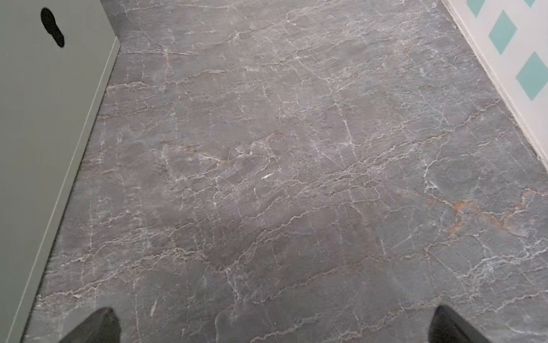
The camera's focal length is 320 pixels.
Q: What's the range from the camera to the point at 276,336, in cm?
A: Roughly 17.3 cm.
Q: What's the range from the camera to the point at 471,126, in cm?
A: Roughly 24.3 cm.
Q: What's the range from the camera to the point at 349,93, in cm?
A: Roughly 26.1 cm.
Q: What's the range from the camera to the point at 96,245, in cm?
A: Roughly 19.8 cm.
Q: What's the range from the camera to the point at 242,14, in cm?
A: Roughly 31.6 cm.
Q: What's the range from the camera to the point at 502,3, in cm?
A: Roughly 30.9 cm.
